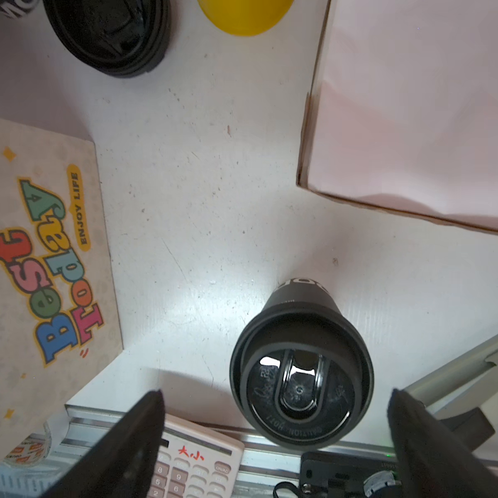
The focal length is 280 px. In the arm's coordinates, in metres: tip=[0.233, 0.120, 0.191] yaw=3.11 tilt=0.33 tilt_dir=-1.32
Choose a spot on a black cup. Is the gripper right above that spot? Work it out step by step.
Black cup: pixel (301, 364)
Spot straight below the gripper: (288, 323)
Offset right in the image: about 0.009 m
Offset up in the image: about -0.021 m
Image right, in the arm's axes = (cos(yaw), sin(yaw)) = (cos(3.11), sin(3.11)) = (-1.000, 0.032)
Image up, in the arm's axes = (-sin(yaw), cos(yaw)) = (-0.032, -1.000)
Move = offset right * image right + offset up * image up = 0.009 * (-1.000, 0.032) + (-0.021) * (-0.032, -1.000) = (-0.008, 0.021) m
Goal = tip + move = (0.233, 0.120) + (-0.008, 0.021) = (0.225, 0.141) m
Length of the move = sqrt((-0.008)^2 + 0.021^2) = 0.022 m
Lined up (within 0.02 m)? 0.022 >= 0.02, so no
